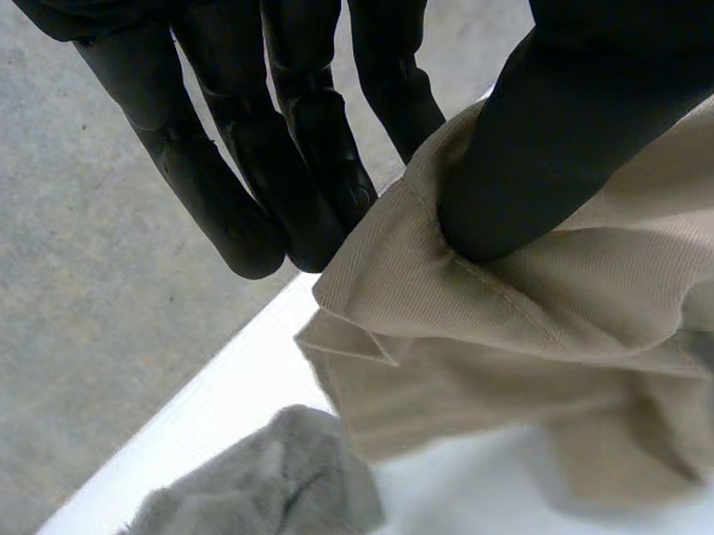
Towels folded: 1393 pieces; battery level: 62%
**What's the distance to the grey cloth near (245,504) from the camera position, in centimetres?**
35.0

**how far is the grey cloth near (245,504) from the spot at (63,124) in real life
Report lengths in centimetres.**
46.0

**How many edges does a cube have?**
A cube has 12 edges.

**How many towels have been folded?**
1393 towels have been folded.

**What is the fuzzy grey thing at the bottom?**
It looks like a crumpled grey cloth.

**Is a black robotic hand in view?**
Yes, a black robotic hand is in view.

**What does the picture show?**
A black robotic hand is at a tan cloth above a white surface, with a fuzzy grey cloth nearby and a grey floor beyond.

